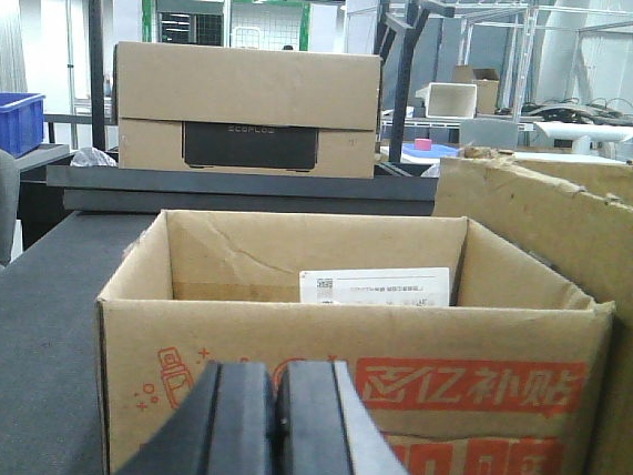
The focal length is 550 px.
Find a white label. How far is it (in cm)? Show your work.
Location: (422, 287)
Edge pixels: (300, 286), (449, 286)
Size in pixels = 449 - 300 = 149 px
Real size: about 9.9 cm
Depth = focal length * real size / size in pixels = 550 * 9.9 / 149 = 36.5 cm
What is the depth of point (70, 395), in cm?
43.7
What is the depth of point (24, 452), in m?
0.371
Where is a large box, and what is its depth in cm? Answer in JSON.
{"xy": [568, 211], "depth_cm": 27.5}
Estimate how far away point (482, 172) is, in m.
0.373
